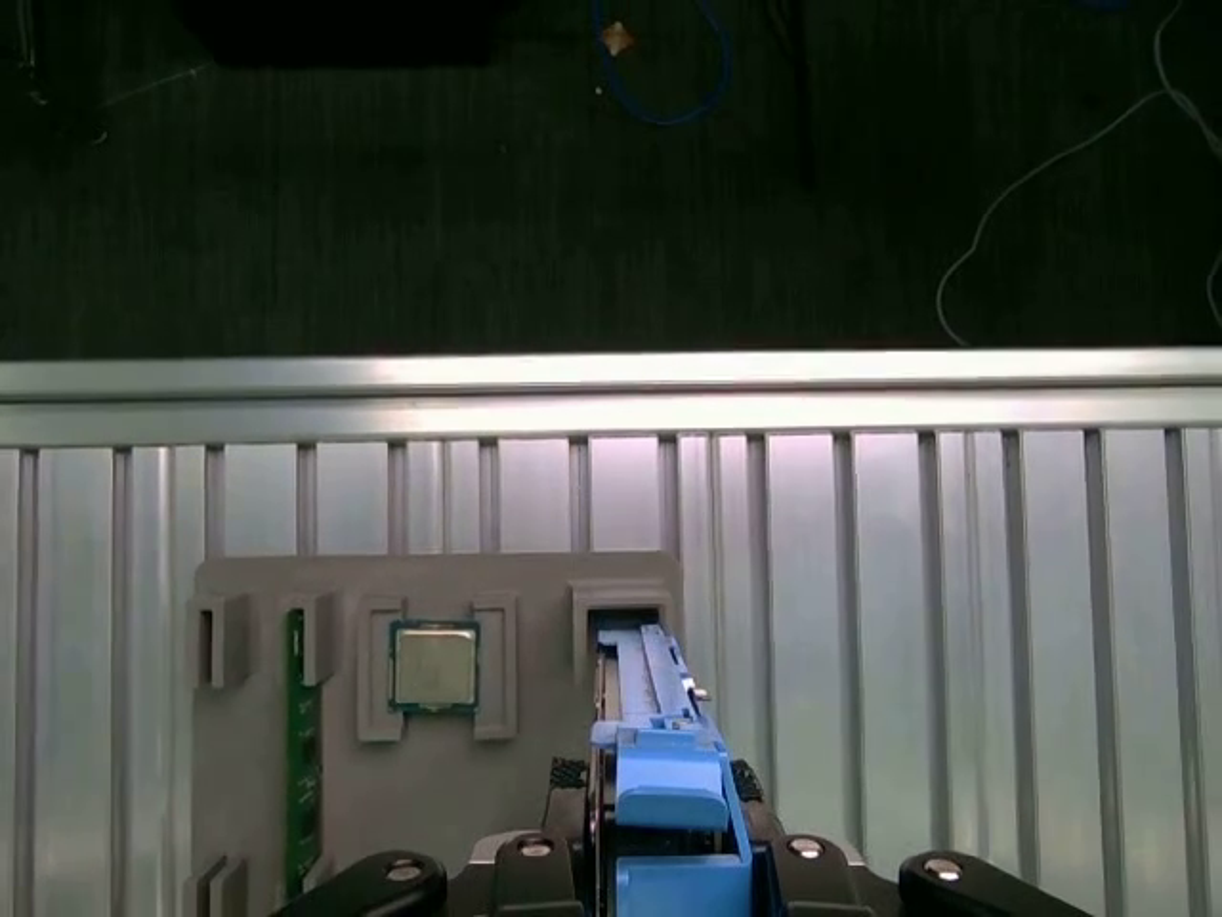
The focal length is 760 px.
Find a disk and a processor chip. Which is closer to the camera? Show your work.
Disk: pixel (661, 765), depth ≈ 13.0 cm
Processor chip: pixel (436, 663), depth ≈ 30.8 cm
Depths: 13.0 < 30.8
Closer: disk
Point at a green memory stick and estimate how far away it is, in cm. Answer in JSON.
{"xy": [298, 746], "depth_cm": 29.7}
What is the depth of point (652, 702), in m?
0.184
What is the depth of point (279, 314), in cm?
113.3
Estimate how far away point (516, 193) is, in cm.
115.9
